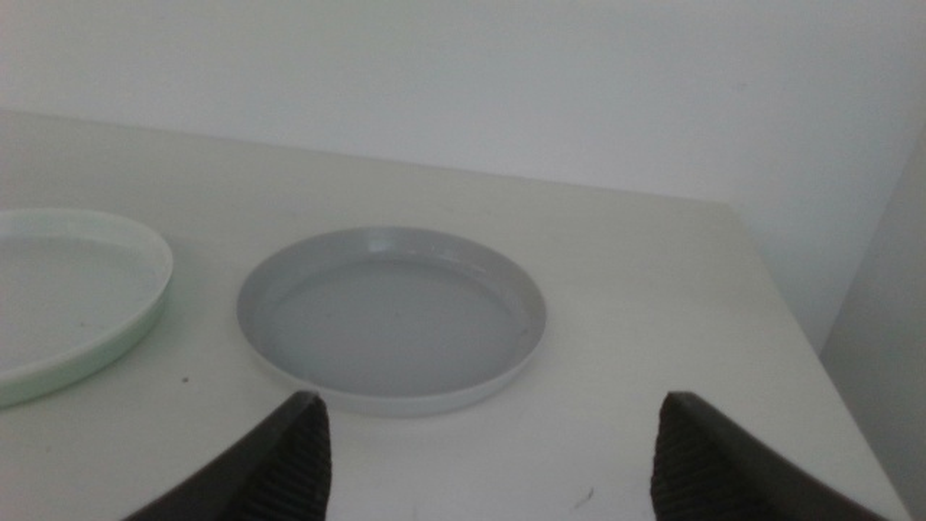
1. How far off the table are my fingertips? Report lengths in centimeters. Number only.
16.0
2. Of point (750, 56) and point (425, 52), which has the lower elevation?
point (425, 52)
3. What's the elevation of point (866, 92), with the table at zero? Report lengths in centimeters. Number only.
11.8
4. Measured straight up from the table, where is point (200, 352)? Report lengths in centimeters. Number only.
0.0
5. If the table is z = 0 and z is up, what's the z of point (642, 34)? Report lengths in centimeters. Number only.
14.2
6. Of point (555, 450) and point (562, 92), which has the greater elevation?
point (562, 92)
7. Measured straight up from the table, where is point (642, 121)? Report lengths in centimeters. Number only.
6.7
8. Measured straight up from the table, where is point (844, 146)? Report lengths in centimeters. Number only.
6.8
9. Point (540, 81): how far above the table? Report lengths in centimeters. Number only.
9.1
